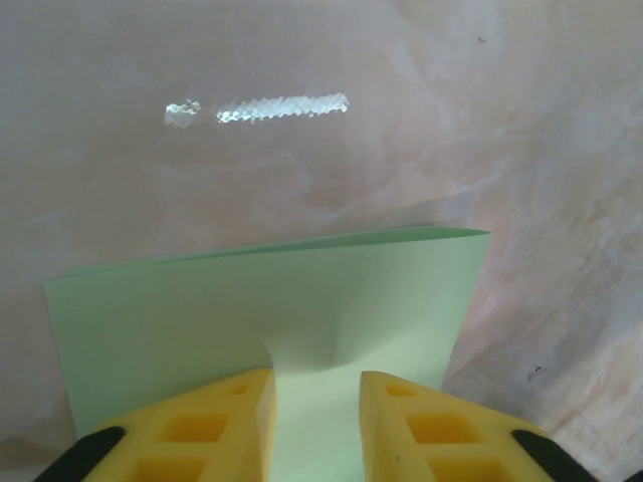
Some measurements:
Is the spot at (281, 86) at less than 100 millimetres from the camera? Answer yes or no.
Answer:
Yes
Would you say the spot at (209, 153) lies more than 110 millimetres from where the camera is? Answer yes or no.
Answer:
No
I need the actual distance from the spot at (580, 414) to the spot at (290, 273), not the on-screen one. No need to be exact. Reply in plain English.
Answer:
Straight line: 218 millimetres.
